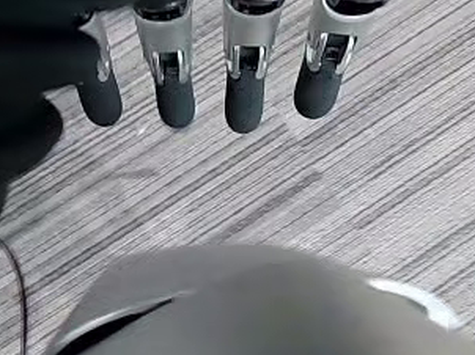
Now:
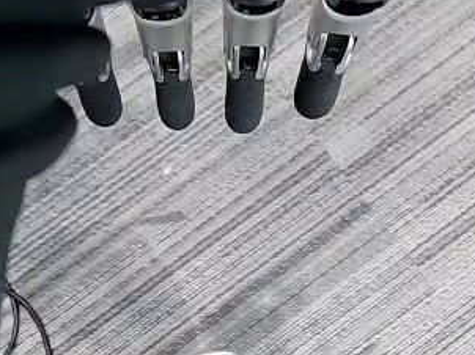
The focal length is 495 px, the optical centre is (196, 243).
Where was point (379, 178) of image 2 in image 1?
[330, 150]
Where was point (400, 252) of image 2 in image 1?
[344, 216]
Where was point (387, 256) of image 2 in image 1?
[333, 220]
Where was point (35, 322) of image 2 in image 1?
[11, 262]
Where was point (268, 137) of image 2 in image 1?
hidden
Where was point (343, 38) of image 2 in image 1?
on the gripper
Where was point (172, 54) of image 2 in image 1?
on the gripper
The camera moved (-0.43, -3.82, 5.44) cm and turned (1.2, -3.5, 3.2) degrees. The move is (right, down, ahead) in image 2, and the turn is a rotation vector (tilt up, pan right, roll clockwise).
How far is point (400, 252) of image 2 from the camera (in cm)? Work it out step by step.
Match in image 1: (344, 216)
Lens distortion: small
Corrected for the turn = (344, 216) rotated by (-1.2, 3.5, -3.2) degrees = (376, 217)
Parallax in y = 217 − 252 = -35 px
Pixels from centre = 217 − 243 = -26 px
Depth = (focal length × move down − pixels from centre × move ahead) ÷ parallax = (495 × (-3.82) − (-26) × 5.44) ÷ (-35) = (-1890.9 − (-141.44)) ÷ (-35) = -1749.46 ÷ (-35) = 50.0 cm
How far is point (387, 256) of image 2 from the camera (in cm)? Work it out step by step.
Match in image 1: (333, 220)
Lens distortion: small
Corrected for the turn = (333, 220) rotated by (-1.2, 3.5, -3.2) degrees = (365, 221)
Parallax in y = 221 − 256 = -35 px
Pixels from centre = 221 − 243 = -22 px
Depth = (focal length × move down − pixels from centre × move ahead) ÷ parallax = (495 × (-3.82) − (-22) × 5.44) ÷ (-35) = (-1890.9 − (-119.68)) ÷ (-35) = -1771.22 ÷ (-35) = 50.6 cm
